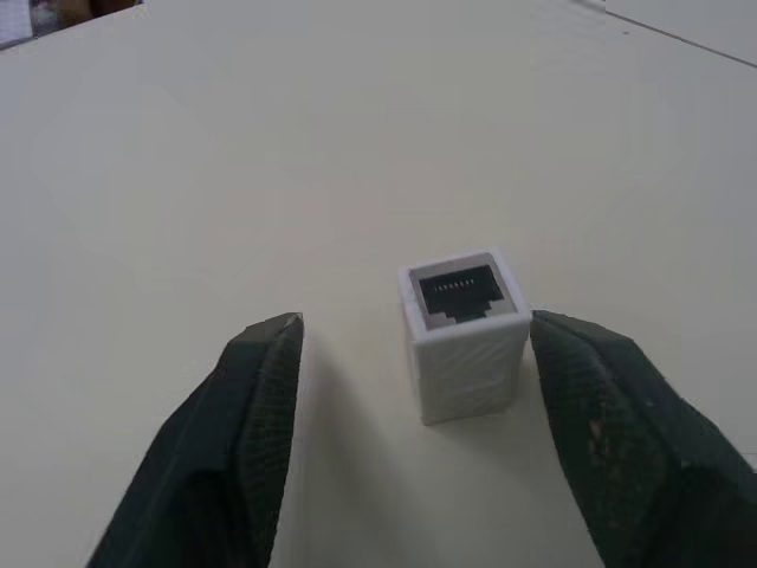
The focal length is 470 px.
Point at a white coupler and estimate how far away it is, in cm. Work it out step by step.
Location: (464, 333)
Edges: (410, 346), (529, 325)
Size in pixels = sqrt((529 - 410)^2 + (346 - 325)^2) = 121 px
Actual size: about 2.2 cm
Distance from the camera = focal length * actual size / size in pixels = 470 * 2.2 / 121 = 8.5 cm
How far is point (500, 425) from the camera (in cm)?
10.3
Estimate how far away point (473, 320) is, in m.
0.09
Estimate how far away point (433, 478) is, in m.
0.10
